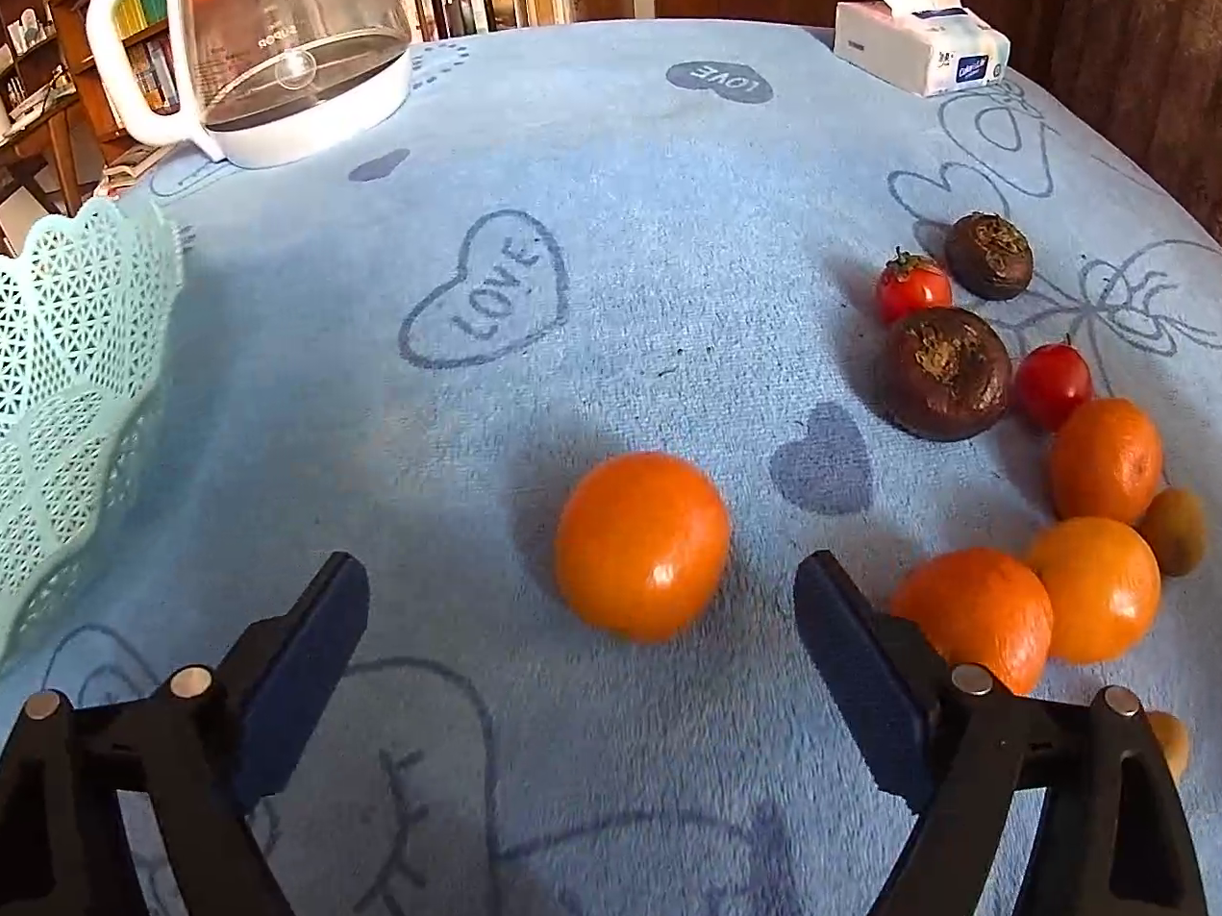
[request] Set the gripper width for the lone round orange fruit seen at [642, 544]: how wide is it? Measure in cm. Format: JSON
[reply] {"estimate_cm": 3.7}
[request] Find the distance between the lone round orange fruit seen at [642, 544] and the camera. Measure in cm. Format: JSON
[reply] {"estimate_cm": 11.1}
